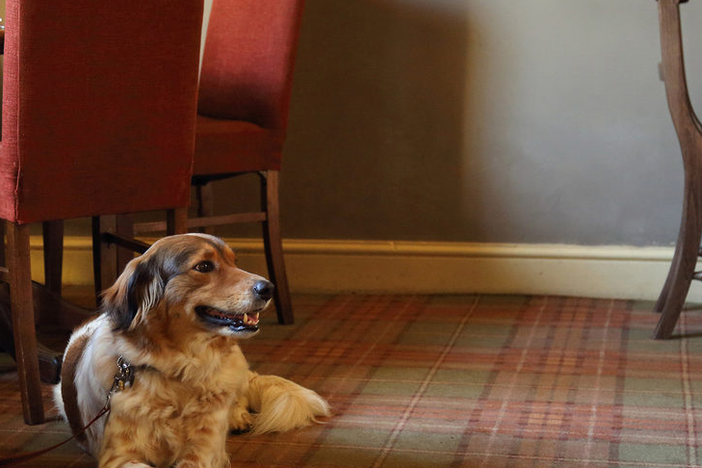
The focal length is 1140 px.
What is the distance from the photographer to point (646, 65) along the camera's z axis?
3.72 m

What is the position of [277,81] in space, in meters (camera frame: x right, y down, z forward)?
(-0.22, -0.46, 3.42)

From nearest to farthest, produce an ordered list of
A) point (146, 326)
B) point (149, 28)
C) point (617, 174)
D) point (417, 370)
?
1. point (146, 326)
2. point (149, 28)
3. point (417, 370)
4. point (617, 174)

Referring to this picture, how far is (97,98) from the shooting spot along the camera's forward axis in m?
2.46

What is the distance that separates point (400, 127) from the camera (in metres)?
3.90

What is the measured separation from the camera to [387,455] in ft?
7.79

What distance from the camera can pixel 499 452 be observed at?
2.39m

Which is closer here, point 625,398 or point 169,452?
point 169,452

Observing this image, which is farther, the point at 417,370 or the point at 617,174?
the point at 617,174

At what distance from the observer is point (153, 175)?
2.63 meters

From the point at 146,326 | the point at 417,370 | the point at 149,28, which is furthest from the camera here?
the point at 417,370

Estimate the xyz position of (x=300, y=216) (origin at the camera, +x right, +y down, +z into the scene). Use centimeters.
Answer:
(-18, -6, 401)

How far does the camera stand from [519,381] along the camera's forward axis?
9.56ft

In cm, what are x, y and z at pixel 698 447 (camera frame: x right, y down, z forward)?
(72, 44, 242)

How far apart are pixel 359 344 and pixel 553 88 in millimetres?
1141

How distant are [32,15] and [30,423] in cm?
91

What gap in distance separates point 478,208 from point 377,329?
2.25ft

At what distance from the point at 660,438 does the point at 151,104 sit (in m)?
1.33

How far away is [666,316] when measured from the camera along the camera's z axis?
10.8ft

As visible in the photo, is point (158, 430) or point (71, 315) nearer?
point (158, 430)

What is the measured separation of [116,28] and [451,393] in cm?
118

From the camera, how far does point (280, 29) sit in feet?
11.2

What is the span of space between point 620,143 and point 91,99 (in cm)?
196
